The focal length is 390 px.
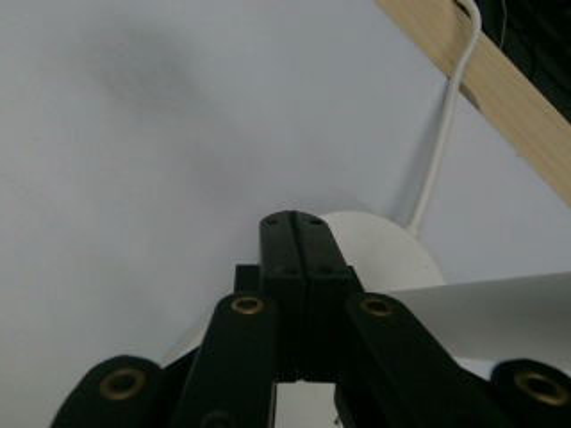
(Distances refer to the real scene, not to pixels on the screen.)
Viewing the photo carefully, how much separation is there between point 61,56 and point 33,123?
3.9 cm

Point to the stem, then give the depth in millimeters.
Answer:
(514, 316), 98 millimeters

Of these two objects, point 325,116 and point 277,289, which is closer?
point 277,289

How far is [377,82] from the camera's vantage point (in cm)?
24.9

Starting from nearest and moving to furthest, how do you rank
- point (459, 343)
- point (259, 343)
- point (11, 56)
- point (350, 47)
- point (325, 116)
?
point (259, 343)
point (459, 343)
point (11, 56)
point (325, 116)
point (350, 47)

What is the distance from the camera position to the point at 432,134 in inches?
9.99

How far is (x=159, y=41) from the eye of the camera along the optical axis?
0.666 feet

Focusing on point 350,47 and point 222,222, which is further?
point 350,47

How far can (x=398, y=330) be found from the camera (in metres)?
0.066

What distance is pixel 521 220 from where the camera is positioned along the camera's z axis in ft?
0.855

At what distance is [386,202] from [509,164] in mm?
102

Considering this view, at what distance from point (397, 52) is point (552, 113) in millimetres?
129

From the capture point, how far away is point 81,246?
165mm

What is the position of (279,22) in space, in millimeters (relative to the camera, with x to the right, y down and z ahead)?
(-4, -116, 234)

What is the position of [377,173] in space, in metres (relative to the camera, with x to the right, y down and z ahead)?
(0.052, -0.023, 0.231)

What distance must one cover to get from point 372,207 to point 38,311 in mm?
173

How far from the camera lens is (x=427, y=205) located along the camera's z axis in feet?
0.778

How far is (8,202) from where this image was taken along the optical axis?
15.8cm
